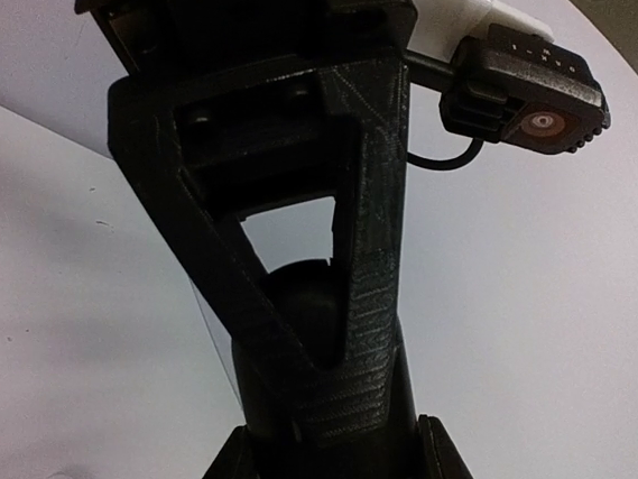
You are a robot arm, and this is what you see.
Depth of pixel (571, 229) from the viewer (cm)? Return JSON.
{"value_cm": 50.0}
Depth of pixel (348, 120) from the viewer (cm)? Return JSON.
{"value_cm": 7.2}
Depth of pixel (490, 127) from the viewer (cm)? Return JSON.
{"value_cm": 11.4}
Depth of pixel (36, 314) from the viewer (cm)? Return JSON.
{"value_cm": 33.3}
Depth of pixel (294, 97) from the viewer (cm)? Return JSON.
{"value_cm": 7.3}
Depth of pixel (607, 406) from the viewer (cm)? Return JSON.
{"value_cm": 43.0}
